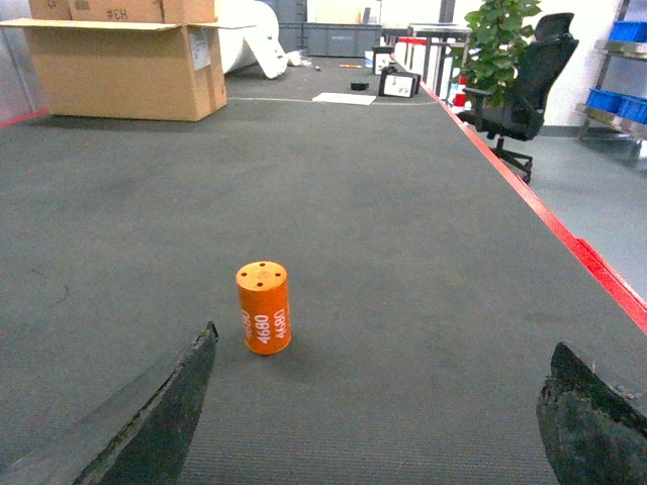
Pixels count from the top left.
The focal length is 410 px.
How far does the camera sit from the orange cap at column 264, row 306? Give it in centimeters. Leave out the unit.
36.3
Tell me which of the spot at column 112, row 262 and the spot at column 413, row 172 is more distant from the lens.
spot at column 413, row 172
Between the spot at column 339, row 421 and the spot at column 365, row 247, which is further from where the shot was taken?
spot at column 365, row 247
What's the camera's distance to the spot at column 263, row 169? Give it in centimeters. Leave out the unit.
85.2
